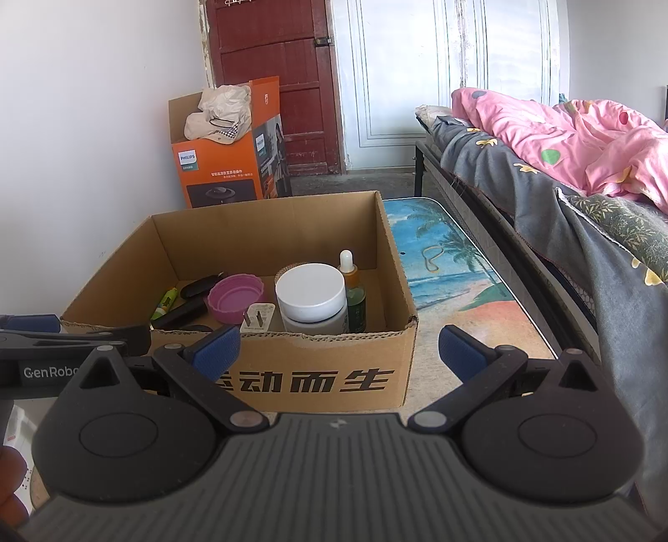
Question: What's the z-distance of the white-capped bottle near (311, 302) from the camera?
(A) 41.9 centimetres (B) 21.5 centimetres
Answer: B

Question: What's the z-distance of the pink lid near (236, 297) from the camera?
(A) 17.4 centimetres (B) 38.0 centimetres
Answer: B

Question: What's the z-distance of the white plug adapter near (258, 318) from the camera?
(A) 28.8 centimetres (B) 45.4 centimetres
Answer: A

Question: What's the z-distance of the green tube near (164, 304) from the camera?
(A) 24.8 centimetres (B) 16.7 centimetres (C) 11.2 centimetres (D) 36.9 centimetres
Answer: D

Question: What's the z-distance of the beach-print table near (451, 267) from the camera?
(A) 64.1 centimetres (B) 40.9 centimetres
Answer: B

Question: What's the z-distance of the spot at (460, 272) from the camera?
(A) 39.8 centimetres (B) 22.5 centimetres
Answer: A

